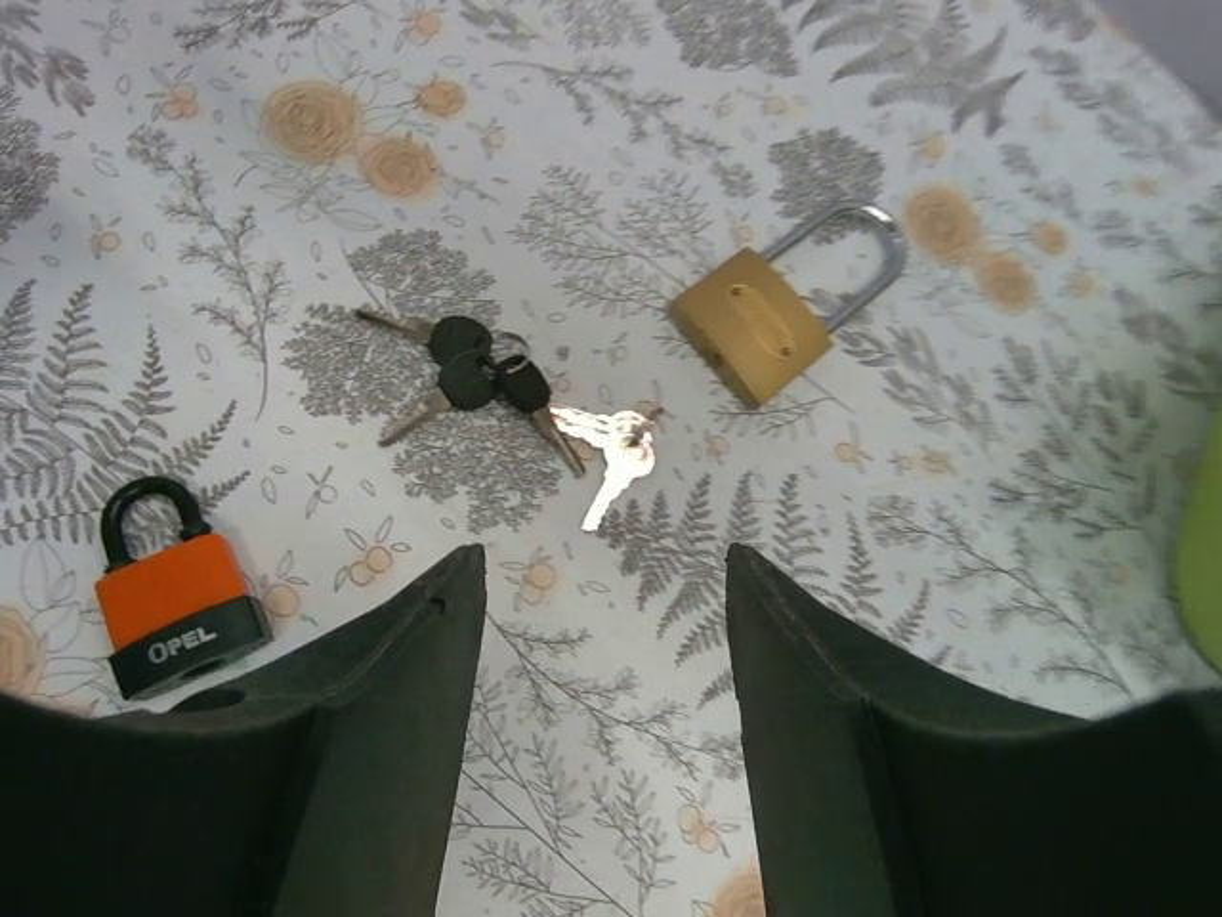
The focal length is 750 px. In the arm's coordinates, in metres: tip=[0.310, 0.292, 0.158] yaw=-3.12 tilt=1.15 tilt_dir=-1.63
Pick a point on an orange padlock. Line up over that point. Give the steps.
Orange padlock: at (180, 612)
Going straight down, the gripper lands at: (548, 615)
Gap right in the picture ≈ -0.122 m
Gap up in the picture ≈ -0.003 m
Picture right, in the arm's axes = (cos(yaw), sin(yaw)) = (cos(-3.12), sin(-3.12)) = (-1.000, -0.022)
Picture up, in the arm's axes = (-sin(yaw), cos(yaw)) = (0.022, -1.000)
Move = gap right · picture right + gap up · picture up = -0.122 · (-1.000, -0.022) + (-0.003) · (0.022, -1.000) = (0.122, 0.006) m
New position = tip + move = (0.310, 0.292) + (0.122, 0.006) = (0.432, 0.298) m
Distance to move = √(0.122² + 0.006²) = 0.122 m
Lined up already (within 0.02 m)? 0.122 ≥ 0.02, so no
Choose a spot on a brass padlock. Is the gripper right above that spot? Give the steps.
Brass padlock: at (749, 323)
Going straight down, the gripper lands at: (548, 615)
Gap right in the picture ≈ 0.079 m
Gap up in the picture ≈ 0.117 m
Picture right, in the arm's axes = (cos(yaw), sin(yaw)) = (cos(-3.12), sin(-3.12)) = (-1.000, -0.022)
Picture up, in the arm's axes = (-sin(yaw), cos(yaw)) = (0.022, -1.000)
Move = gap right · picture right + gap up · picture up = 0.079 · (-1.000, -0.022) + 0.117 · (0.022, -1.000) = (-0.076, -0.119) m
New position = tip + move = (0.310, 0.292) + (-0.076, -0.119) = (0.234, 0.173) m
Distance to move = √((-0.076)² + (-0.119)²) = 0.141 m
Lined up (within 0.02 m)? 0.141 ≥ 0.02, so no
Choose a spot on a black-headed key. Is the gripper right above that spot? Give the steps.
Black-headed key: at (451, 335)
Going straight down, the gripper lands at: (548, 615)
Gap right in the picture ≈ -0.042 m
Gap up in the picture ≈ 0.107 m
Picture right, in the arm's axes = (cos(yaw), sin(yaw)) = (cos(-3.12), sin(-3.12)) = (-1.000, -0.022)
Picture up, in the arm's axes = (-sin(yaw), cos(yaw)) = (0.022, -1.000)
Move = gap right · picture right + gap up · picture up = -0.042 · (-1.000, -0.022) + 0.107 · (0.022, -1.000) = (0.044, -0.106) m
New position = tip + move = (0.310, 0.292) + (0.044, -0.106) = (0.354, 0.186) m
Distance to move = √(0.044² + (-0.106)²) = 0.115 m
Lined up (within 0.02 m)? 0.115 ≥ 0.02, so no
